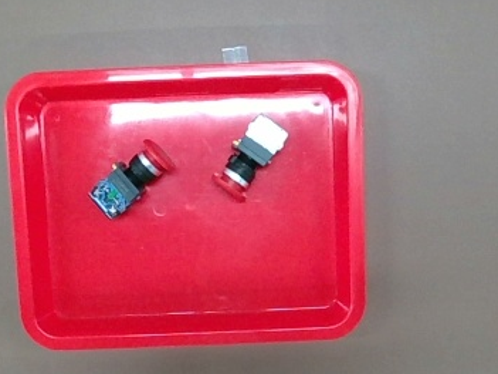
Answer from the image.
Input: Could you tell me whether the red tray would fit into a gap 20 centimetres wide? Answer yes or no.
Output: No.
Input: What's the depth of the red tray in this frame (centimeters)?
Output: 55.1 centimetres.
